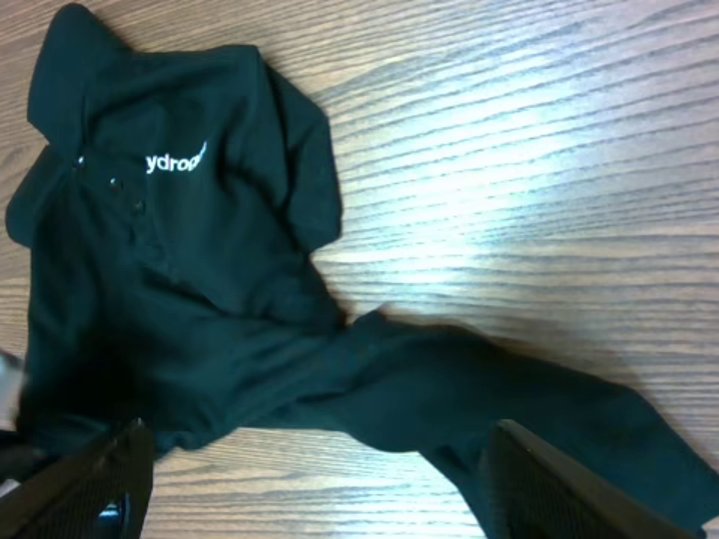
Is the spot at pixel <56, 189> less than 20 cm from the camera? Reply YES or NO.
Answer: NO.
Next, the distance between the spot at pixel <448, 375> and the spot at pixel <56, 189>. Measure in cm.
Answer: Roughly 34.1 cm in a straight line.
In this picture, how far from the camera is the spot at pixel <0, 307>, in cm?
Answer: That's 43.9 cm.
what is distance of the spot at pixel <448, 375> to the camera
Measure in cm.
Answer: About 30.9 cm.
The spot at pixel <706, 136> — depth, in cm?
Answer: It's about 27.4 cm away.
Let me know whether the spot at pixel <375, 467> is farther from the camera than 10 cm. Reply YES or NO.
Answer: YES.
